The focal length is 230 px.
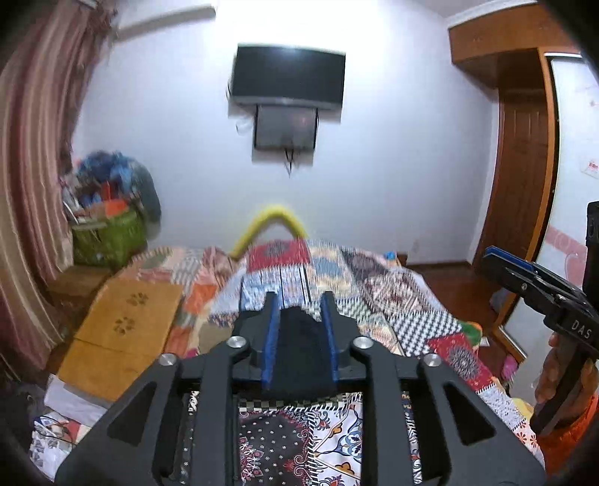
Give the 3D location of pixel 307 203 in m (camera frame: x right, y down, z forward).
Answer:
(0.042, -0.274, 1.629)

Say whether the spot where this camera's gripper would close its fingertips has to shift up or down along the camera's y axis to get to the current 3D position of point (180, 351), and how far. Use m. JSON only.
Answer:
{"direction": "down", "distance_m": 0.290}

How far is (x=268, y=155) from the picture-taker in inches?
57.30

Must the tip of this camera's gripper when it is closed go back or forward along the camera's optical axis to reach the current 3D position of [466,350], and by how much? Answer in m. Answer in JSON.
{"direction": "forward", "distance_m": 0.339}

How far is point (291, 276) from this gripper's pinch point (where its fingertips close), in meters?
0.65

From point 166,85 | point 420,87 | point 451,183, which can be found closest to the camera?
point 166,85

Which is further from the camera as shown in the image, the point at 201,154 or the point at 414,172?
the point at 414,172

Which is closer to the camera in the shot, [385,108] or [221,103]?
[221,103]

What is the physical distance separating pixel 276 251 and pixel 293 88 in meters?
1.06

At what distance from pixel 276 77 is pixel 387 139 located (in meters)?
0.91

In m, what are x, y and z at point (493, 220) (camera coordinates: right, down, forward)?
(1.931, -0.213, 1.704)

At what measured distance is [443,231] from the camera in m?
1.92

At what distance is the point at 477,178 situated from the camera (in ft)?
5.76

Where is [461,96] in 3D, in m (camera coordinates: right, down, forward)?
(1.472, -1.334, 1.408)

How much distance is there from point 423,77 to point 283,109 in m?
1.23

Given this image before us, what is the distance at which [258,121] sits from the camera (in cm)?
128.9

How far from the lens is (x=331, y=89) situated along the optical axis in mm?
1266

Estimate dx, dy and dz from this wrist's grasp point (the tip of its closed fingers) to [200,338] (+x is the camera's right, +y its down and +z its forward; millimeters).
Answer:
(-246, 203, 357)

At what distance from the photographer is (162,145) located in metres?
1.29

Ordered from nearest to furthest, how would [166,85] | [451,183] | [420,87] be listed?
[166,85]
[420,87]
[451,183]

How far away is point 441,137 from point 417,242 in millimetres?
980

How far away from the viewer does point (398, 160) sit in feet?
5.22

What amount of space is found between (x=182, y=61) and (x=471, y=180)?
2.68 meters

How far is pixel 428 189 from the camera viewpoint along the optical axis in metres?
1.73

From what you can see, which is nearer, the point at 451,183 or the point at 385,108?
the point at 385,108

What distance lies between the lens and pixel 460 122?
1.51m

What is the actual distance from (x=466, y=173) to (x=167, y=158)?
2536 millimetres
